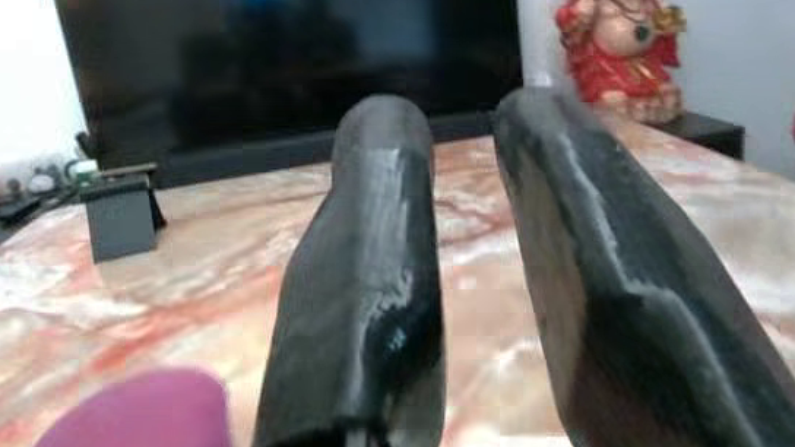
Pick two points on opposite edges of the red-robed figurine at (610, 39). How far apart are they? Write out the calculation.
Physical span ≈ 30.5 cm
Edges: (566, 50), (684, 21)
Apparent span = sqrt((684 - 566)^2 + (50 - 21)^2) = 122 px
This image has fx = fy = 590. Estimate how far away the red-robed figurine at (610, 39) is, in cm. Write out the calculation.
Distance = focal length * physical span / apparent span = 590 * 30.5 / 122 = 147.5 cm
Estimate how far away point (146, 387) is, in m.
0.245
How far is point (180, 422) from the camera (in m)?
0.236
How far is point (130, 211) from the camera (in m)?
0.618
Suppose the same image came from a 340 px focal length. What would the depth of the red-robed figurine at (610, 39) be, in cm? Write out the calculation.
Distance = focal length * physical span / apparent span = 340 * 30.5 / 122 = 85.0 cm
